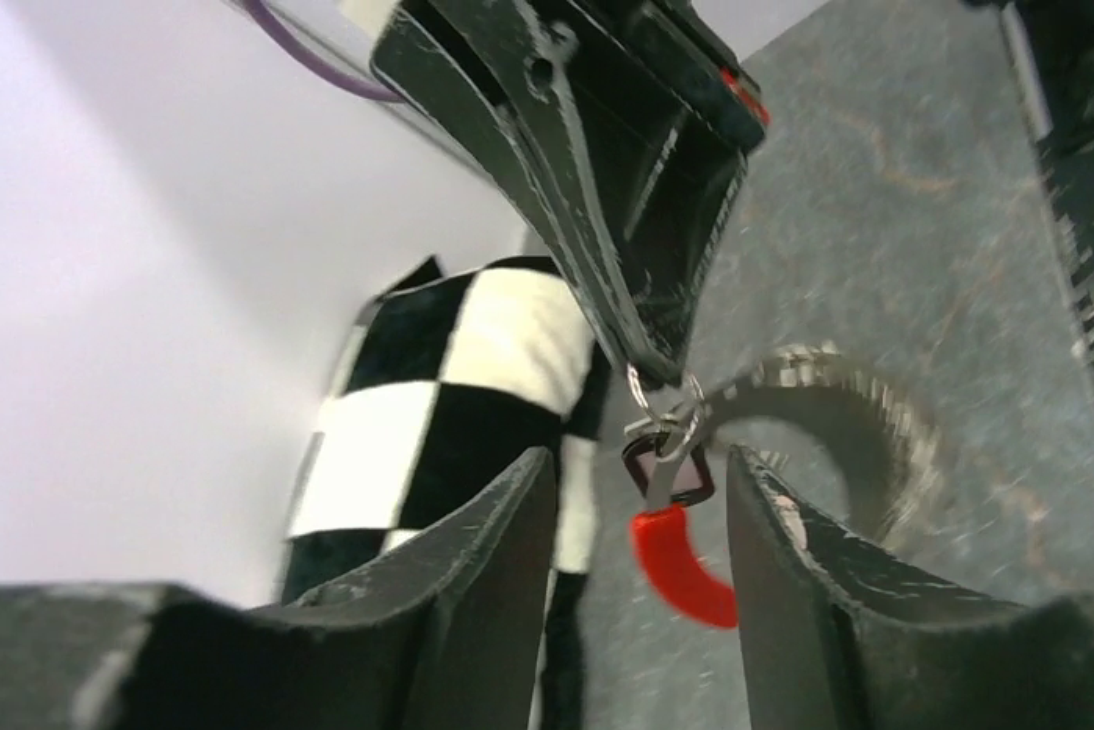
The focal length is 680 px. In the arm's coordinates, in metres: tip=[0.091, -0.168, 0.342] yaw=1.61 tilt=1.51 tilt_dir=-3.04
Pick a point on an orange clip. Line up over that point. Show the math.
Orange clip: pixel (670, 531)
Going straight down, the gripper lands at: (1091, 671)
Gap right in the image ≈ -0.016 m
Gap up in the image ≈ -0.003 m
Image right, in the arm's axes = (cos(yaw), sin(yaw)) = (cos(1.61), sin(1.61)) = (-0.039, 0.999)
Image up, in the arm's axes = (-sin(yaw), cos(yaw)) = (-0.999, -0.039)
Move = gap right × image right + gap up × image up = -0.016 × (-0.039, 0.999) + (-0.003) × (-0.999, -0.039) = (0.004, -0.016) m
New position = tip + move = (0.091, -0.168) + (0.004, -0.016) = (0.095, -0.184) m
Distance to move = √(0.004² + (-0.016)²) = 0.016 m
Lined up before the move (within 0.02 m)? 0.016 < 0.02, so yes
